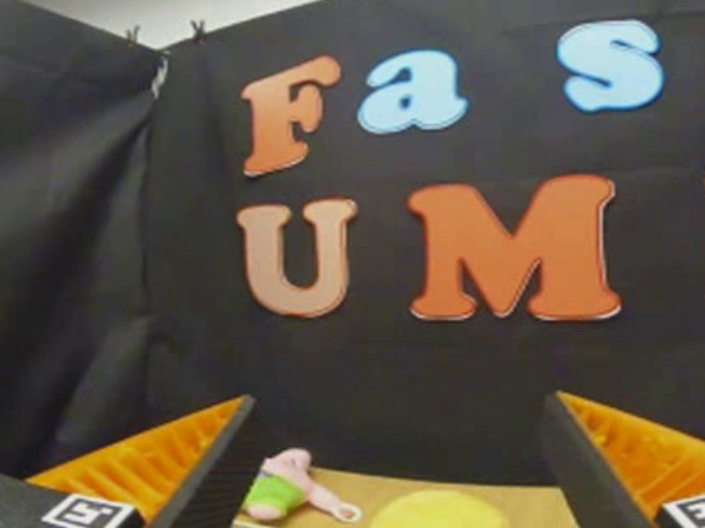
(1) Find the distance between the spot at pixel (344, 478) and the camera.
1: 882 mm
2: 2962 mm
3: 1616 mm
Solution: 1
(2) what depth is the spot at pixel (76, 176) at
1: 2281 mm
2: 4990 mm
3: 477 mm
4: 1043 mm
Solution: 4
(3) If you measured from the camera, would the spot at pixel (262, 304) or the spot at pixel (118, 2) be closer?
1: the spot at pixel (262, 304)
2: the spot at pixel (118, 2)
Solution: 1
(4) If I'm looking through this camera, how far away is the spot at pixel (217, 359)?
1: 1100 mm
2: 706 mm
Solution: 1
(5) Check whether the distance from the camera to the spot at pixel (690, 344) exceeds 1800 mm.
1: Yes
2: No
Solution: 2
